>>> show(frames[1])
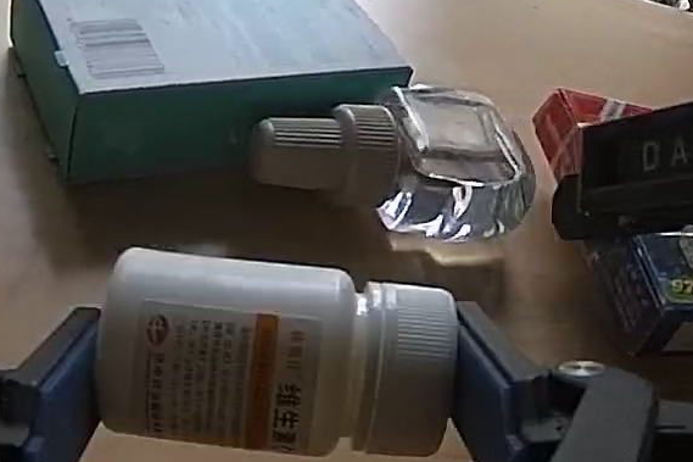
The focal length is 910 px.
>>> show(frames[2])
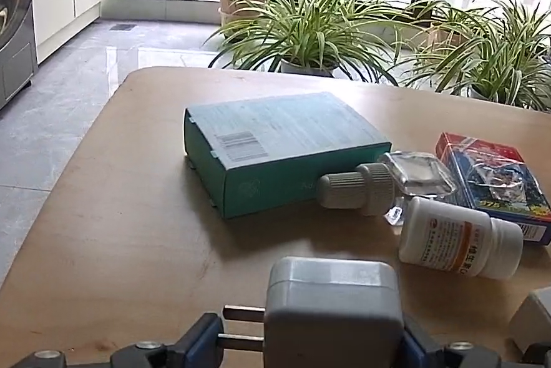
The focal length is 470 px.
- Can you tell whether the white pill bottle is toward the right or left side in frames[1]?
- left
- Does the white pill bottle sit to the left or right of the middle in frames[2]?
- right
